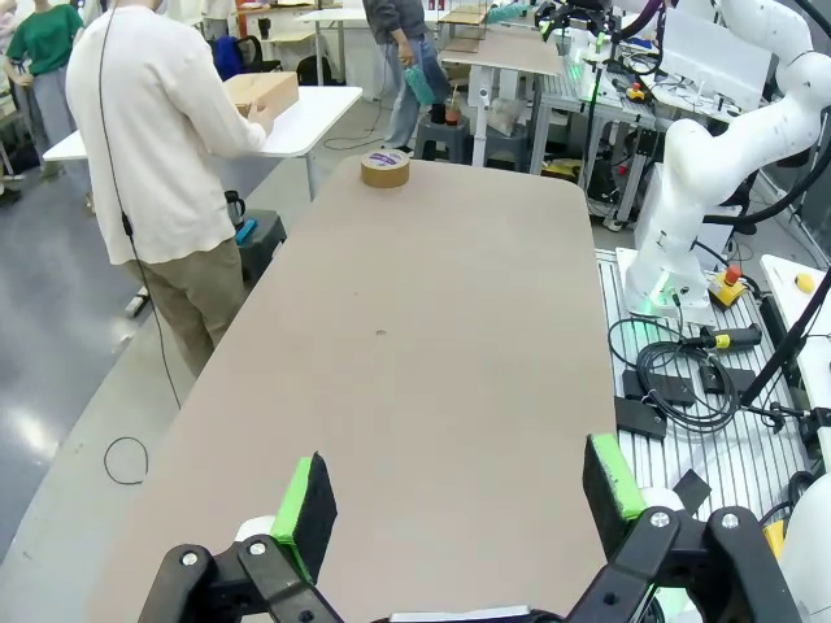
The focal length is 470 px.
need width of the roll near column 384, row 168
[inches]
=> 4.2 inches
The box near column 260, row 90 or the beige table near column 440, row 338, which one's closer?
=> The beige table
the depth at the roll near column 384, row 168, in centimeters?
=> 100.4 centimeters
